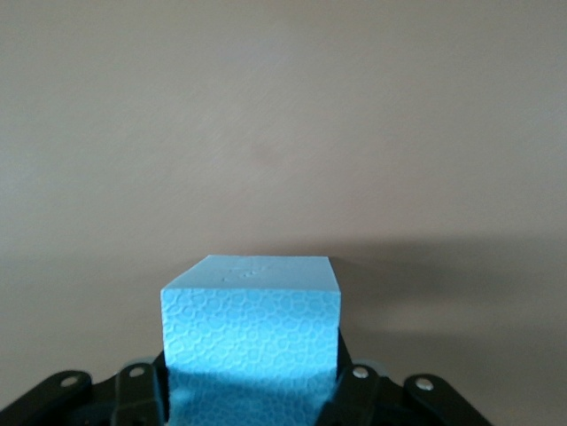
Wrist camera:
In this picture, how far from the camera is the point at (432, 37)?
approx. 164 mm
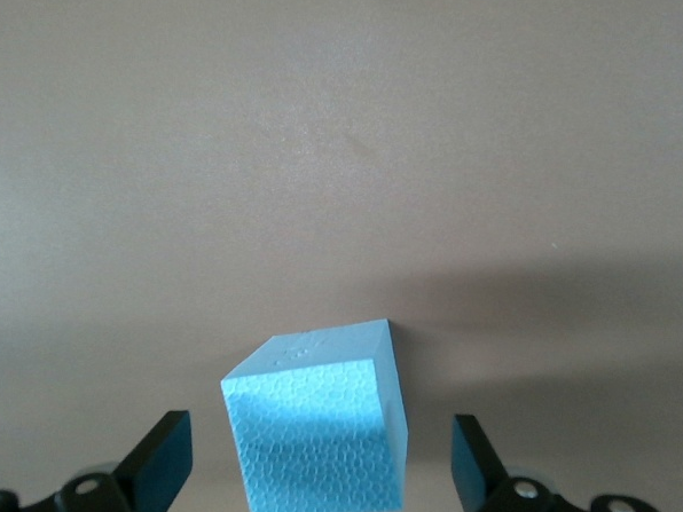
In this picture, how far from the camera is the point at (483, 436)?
approx. 128 mm
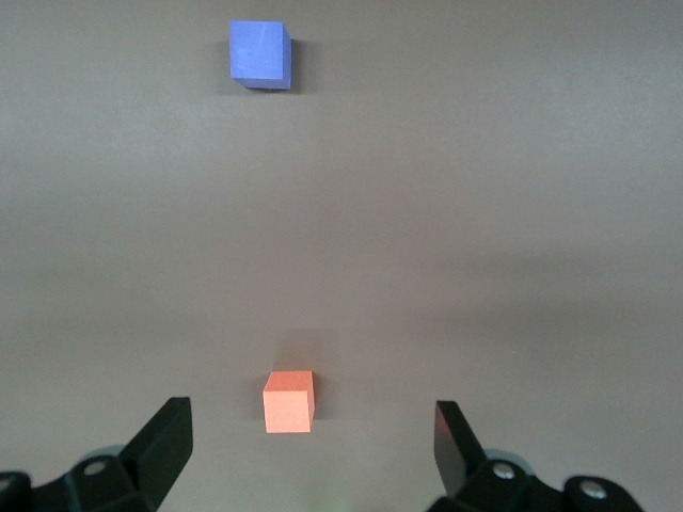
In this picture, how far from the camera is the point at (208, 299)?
approx. 578 mm
